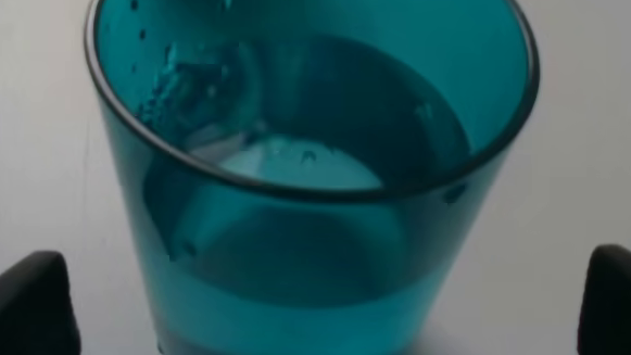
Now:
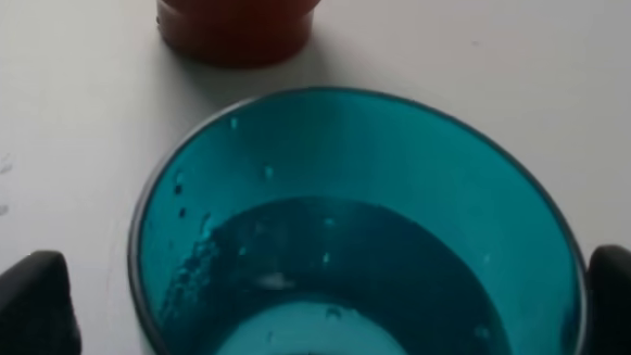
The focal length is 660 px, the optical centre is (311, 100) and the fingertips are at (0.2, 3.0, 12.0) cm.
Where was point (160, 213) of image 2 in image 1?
[116, 24]
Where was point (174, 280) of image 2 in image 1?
[142, 105]
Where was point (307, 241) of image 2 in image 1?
[276, 83]
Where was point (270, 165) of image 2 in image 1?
out of view
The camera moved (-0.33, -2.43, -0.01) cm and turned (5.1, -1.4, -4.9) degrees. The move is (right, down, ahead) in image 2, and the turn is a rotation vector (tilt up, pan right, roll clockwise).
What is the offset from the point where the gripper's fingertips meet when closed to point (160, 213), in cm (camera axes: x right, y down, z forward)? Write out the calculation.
Same point in image 1: (116, 24)
Lens distortion: small
With the camera's turn undone = (116, 24) rotated by (-5.1, 1.4, 4.9) degrees = (139, 68)
Disparity in y = 68 − 213 = -145 px
Pixels from centre = 68 − 100 = -32 px
Depth = (focal length × move down − pixels from centre × move ahead) ÷ disparity = (660 × (-2.43) − (-32) × (-0.01)) ÷ (-145) = (-1603.8 − 0.32) ÷ (-145) = -1604.12 ÷ (-145) = 11.1 cm
Right of the camera = (x − centre x) × depth ÷ focal length = (160 − 311) × 11.1 ÷ 660 = -2.5 cm
Down from the camera = (y − centre y) × depth ÷ focal length = (213 − 100) × 11.1 ÷ 660 = 1.9 cm
Offset = (right, down, depth) − fingertips = (-2.5, 1.9, 11.1) − (0.2, 3.0, 12.0) = (-2.7, -1.1, -0.9) cm
Between the fingers? maybe
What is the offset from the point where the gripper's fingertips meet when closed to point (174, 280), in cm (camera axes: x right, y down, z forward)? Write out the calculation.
Same point in image 1: (142, 105)
Lens distortion: small
With the camera's turn undone = (142, 105) rotated by (-5.1, 1.4, 4.9) degrees = (156, 150)
Disparity in y = 150 − 280 = -130 px
Pixels from centre = 150 − 100 = 50 px
Depth = (focal length × move down − pixels from centre × move ahead) ÷ disparity = (660 × (-2.43) − 50 × (-0.01)) ÷ (-130) = (-1603.8 − (-0.5)) ÷ (-130) = -1603.3 ÷ (-130) = 12.3 cm
Right of the camera = (x − centre x) × depth ÷ focal length = (174 − 311) × 12.3 ÷ 660 = -2.6 cm
Down from the camera = (y − centre y) × depth ÷ focal length = (280 − 100) × 12.3 ÷ 660 = 3.4 cm
Offset = (right, down, depth) − fingertips = (-2.6, 3.4, 12.3) − (0.2, 3.0, 12.0) = (-2.8, 0.4, 0.3) cm
Between the fingers? maybe
